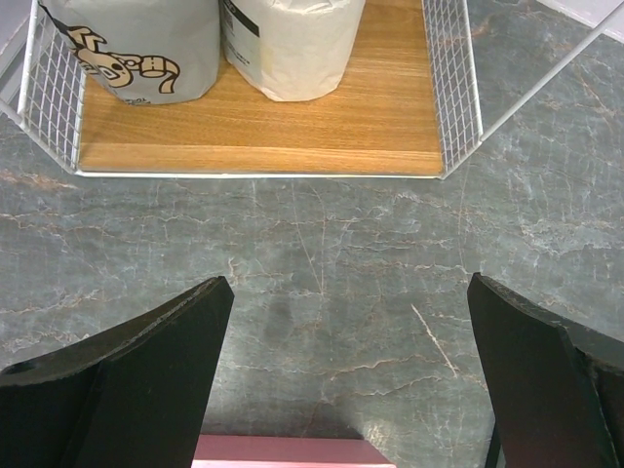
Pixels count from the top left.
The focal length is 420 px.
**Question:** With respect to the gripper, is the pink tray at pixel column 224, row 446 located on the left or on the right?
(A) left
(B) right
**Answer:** (A) left

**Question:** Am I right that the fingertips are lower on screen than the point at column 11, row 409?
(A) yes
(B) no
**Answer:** (B) no

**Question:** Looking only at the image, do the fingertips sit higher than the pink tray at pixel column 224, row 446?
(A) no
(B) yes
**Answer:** (B) yes

